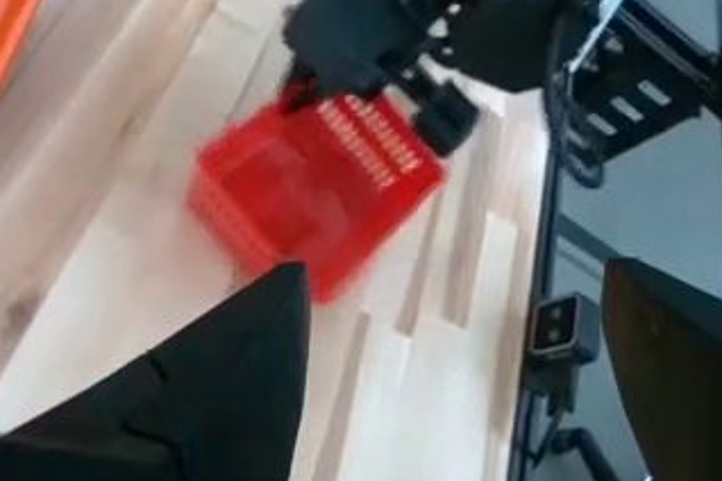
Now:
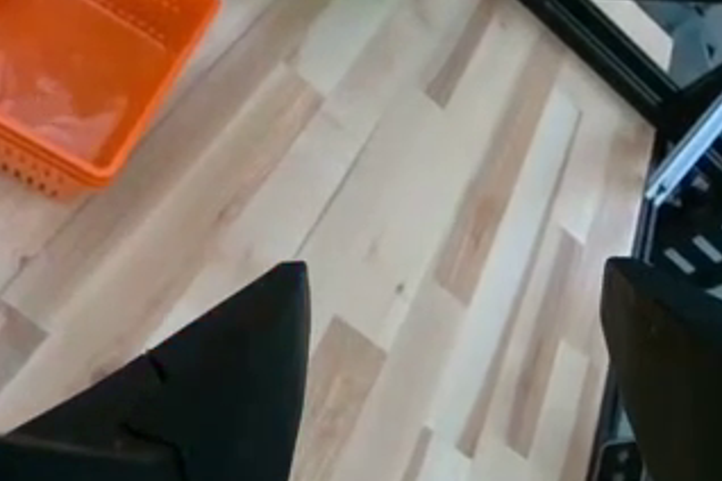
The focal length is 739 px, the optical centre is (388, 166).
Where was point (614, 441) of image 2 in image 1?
[547, 301]
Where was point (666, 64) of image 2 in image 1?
out of view
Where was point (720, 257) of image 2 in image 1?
[639, 116]
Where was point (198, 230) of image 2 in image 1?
[100, 148]
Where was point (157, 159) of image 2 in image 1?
[44, 80]
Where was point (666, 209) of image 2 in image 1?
[582, 75]
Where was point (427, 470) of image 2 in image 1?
[368, 353]
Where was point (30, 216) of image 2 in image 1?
out of view
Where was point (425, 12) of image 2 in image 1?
out of view
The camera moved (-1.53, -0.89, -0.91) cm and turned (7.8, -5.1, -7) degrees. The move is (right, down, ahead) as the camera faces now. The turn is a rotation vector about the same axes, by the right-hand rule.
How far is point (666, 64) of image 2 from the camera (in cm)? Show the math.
Same point in image 1: out of view, so can't triangulate
Estimated depth: about 92.6 cm
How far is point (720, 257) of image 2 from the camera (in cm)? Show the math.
Same point in image 1: (639, 116)
Lens distortion: small
Without the rotation = (639, 116) rotated by (-7.8, 5.1, 7) degrees = (714, 253)
Disparity in x = 714 - 720 = -6 px, too small to triangulate
Estimated depth: about 93.7 cm
